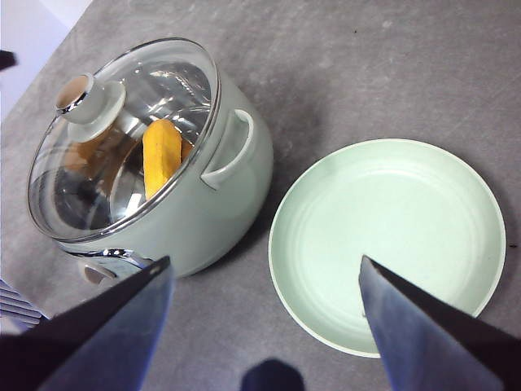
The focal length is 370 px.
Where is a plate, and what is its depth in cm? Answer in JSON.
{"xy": [402, 203], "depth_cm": 34.6}
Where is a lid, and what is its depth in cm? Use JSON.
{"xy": [85, 191], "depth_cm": 42.4}
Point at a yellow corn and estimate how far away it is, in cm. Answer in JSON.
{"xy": [161, 138], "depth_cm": 42.7}
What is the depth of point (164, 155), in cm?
41.5
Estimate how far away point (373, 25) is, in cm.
47.7
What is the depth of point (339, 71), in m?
0.47
